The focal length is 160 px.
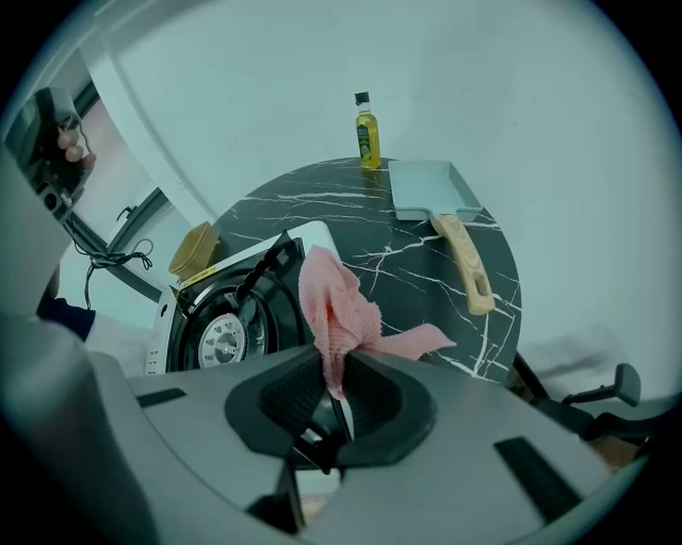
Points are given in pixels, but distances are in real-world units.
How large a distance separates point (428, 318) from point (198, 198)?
3.245 ft

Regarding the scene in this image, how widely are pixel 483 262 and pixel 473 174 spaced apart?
419 millimetres

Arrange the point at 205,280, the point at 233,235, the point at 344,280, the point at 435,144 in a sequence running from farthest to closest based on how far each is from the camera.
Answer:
the point at 435,144
the point at 233,235
the point at 205,280
the point at 344,280

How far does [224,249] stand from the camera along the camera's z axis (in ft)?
1.223

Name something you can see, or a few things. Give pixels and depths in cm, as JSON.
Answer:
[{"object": "crumpled cloth", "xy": [339, 310], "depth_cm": 10.1}]

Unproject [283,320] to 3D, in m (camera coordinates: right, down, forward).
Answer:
(-0.048, 0.047, 0.135)

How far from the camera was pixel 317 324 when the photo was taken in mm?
100

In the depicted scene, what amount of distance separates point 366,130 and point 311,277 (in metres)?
0.441

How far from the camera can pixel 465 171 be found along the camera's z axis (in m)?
0.415

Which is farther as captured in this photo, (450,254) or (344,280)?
(450,254)

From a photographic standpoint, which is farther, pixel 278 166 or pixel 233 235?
pixel 278 166

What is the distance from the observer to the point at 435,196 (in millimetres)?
303

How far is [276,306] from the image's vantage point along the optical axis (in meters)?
0.145

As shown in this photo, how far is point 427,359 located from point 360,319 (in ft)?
0.408

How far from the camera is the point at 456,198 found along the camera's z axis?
286mm

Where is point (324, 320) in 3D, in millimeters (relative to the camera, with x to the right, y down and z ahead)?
(-9, 33, 99)

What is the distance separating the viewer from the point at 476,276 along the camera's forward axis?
13.3 cm

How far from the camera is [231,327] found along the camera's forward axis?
0.144 m
